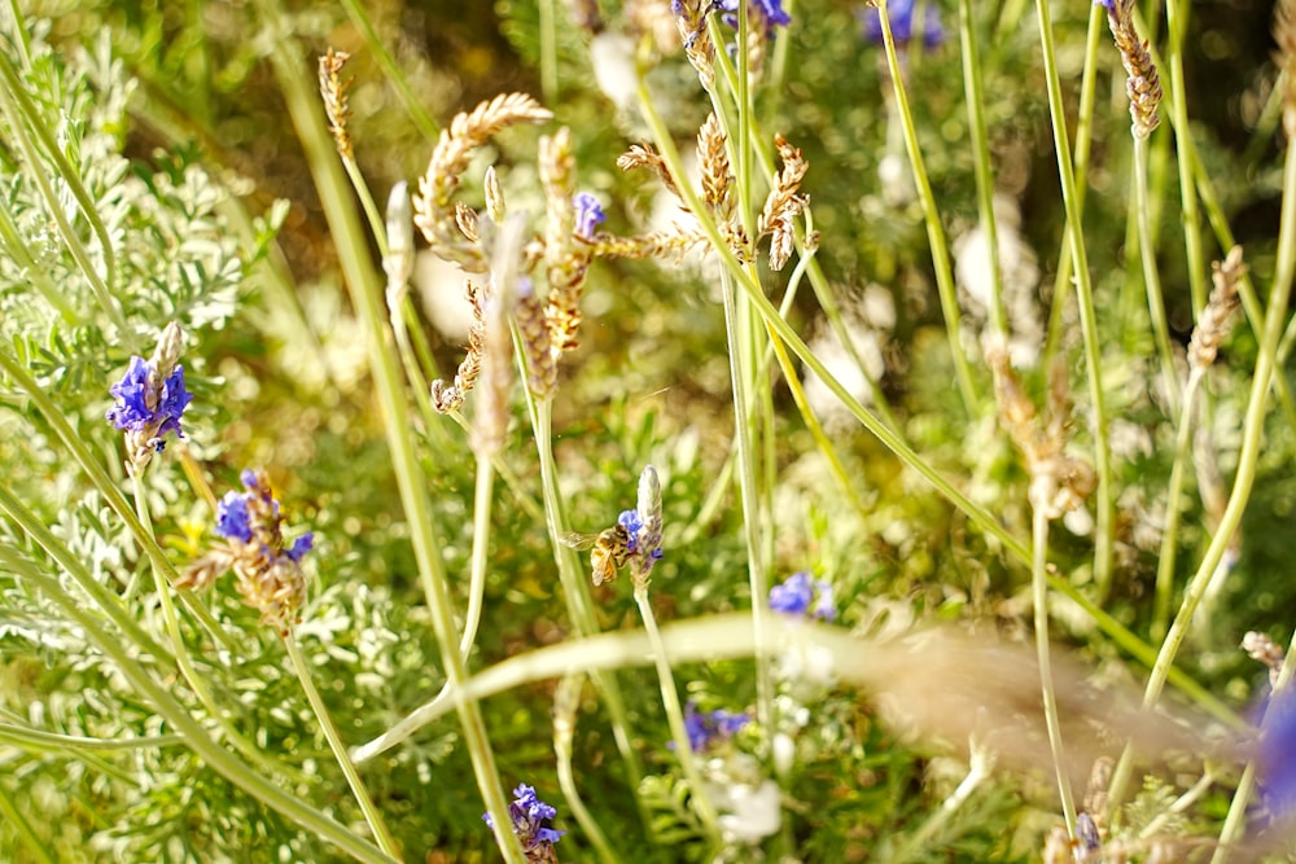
1. In terms of depth, which comes first from the camera: the dried flower head seen at <454, 167> or the thin green stalk seen at <905, 450>?
the dried flower head
2. Say the depth of the green stem seen at <748, 500>.
416 mm
3. In the real world, how wide is the green stem seen at <748, 500>?
3 mm
4. How long does the thin green stalk seen at <905, 450> measure from end to end?
189 mm
5. Tell me how far it is between the green stem seen at <748, 500> and the thin green stalk seen at <905, 450>.
50 mm
